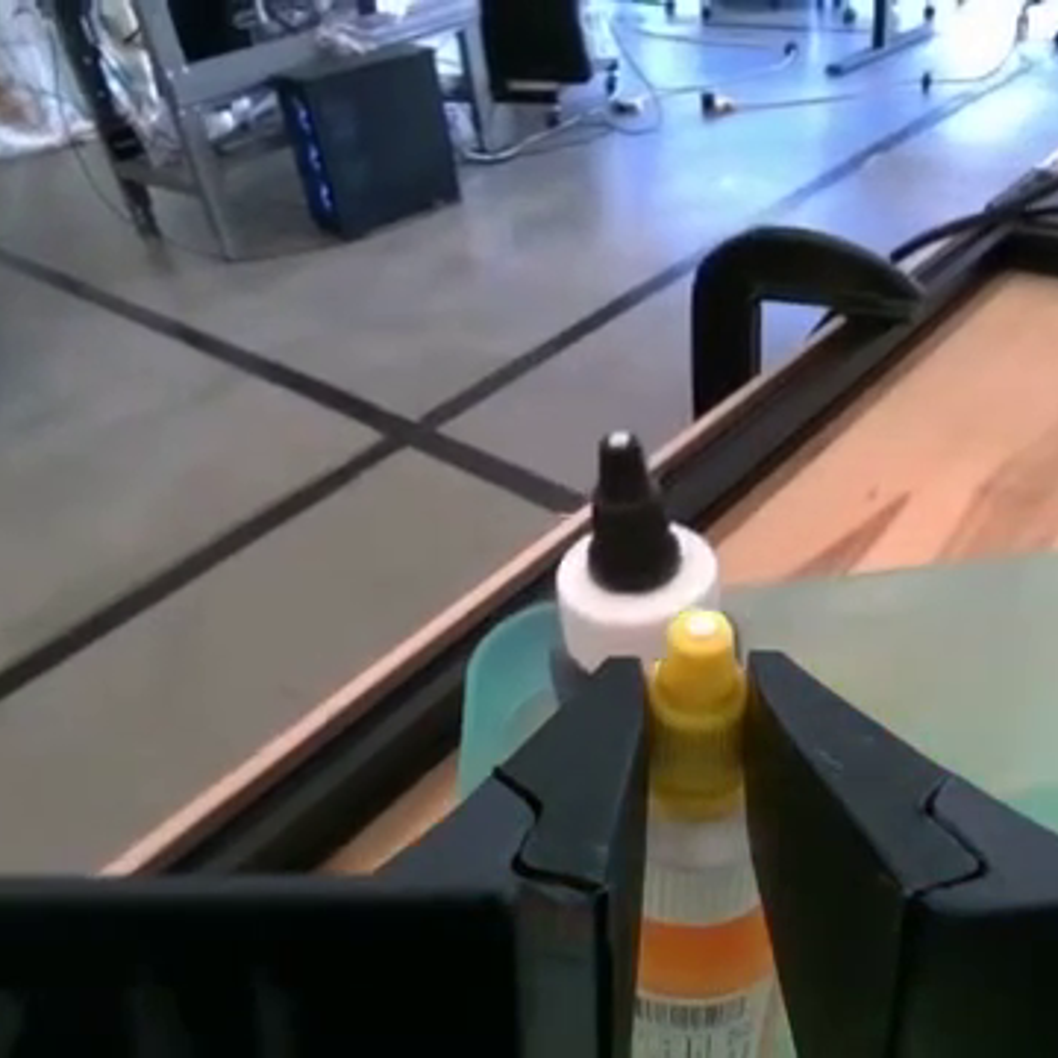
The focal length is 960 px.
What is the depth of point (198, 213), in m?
3.37
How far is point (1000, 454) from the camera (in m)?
0.34
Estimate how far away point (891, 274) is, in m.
0.38
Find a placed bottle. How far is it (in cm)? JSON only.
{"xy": [703, 980], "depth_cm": 10.8}
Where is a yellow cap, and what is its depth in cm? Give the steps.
Pixel: (697, 680)
Endpoints: (697, 612), (697, 818)
Span in the image = 818 - 612 = 206 px
Actual span ≈ 2.1 cm
Distance from the camera = focal length · actual span / span in the image = 960 · 2.1 / 206 = 9.8 cm
